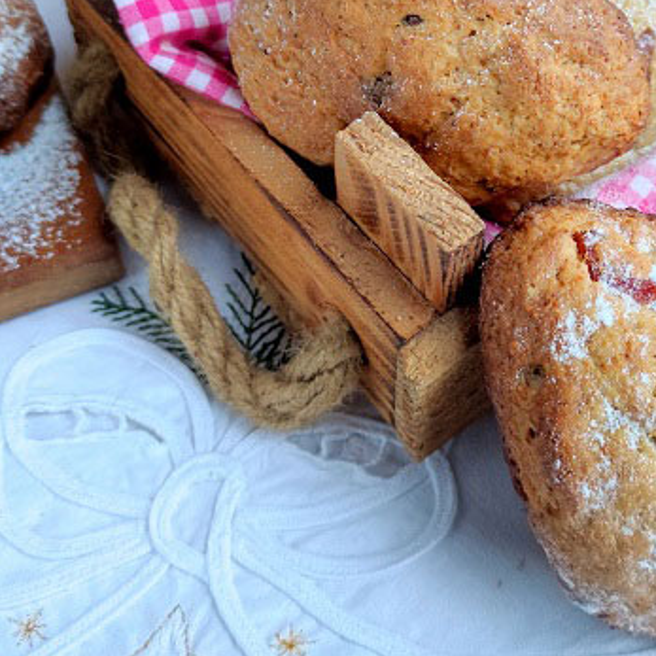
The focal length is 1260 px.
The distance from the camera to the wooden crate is 294 millimetres.
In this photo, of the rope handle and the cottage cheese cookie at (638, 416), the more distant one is the rope handle.
